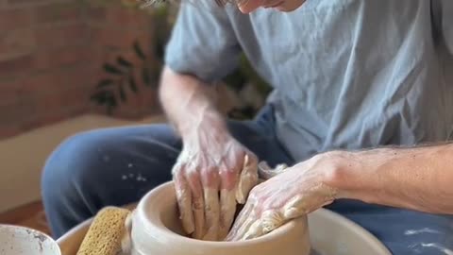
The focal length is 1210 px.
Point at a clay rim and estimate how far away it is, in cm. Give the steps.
Location: (194, 242)
Opposite edges: (136, 212), (306, 232)
Span in pixels = sqrt((306 - 136)**2 + (232 - 212)**2) = 171 px
Real span ~ 25.0 cm
Distance from the camera = focal length * real span / span in pixels = 1210 * 25.0 / 171 = 176.9 cm
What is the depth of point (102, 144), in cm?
212.5
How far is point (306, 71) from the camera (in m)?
2.052
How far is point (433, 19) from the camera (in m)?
1.904
